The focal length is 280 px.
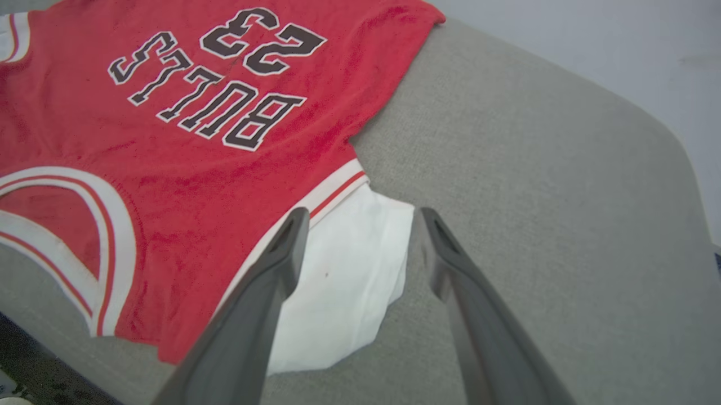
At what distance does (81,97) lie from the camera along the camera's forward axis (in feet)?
0.688

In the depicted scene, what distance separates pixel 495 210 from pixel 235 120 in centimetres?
22.3

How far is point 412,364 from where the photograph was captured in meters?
0.165

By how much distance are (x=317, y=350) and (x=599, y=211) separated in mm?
267

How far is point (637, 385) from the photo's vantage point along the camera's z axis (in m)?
0.170

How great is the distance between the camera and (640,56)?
442mm

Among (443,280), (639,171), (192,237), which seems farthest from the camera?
(639,171)

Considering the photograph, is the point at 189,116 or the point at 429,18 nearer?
the point at 189,116

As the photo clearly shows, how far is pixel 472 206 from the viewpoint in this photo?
0.717 ft

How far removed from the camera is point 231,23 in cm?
27.1

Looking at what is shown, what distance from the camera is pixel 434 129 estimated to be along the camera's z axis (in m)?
0.248

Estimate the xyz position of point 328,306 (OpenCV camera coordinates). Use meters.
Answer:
(-0.019, 0.066, 0.168)

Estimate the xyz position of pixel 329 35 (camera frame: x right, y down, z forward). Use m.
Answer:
(-0.030, -0.174, 0.286)

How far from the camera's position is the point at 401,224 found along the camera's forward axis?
19.7 centimetres

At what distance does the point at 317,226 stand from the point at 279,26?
0.225m

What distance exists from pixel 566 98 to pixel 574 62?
0.275m

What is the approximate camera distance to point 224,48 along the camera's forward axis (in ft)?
0.829

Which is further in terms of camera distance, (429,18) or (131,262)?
(429,18)

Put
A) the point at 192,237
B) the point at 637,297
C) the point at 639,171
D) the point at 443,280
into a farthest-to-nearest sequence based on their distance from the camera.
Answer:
the point at 639,171
the point at 637,297
the point at 192,237
the point at 443,280

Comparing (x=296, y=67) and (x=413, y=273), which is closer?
(x=413, y=273)

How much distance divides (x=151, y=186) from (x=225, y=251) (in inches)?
2.87

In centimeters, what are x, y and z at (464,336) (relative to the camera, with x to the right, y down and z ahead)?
(2.6, 3.4, 6.7)

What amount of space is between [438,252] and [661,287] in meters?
0.264
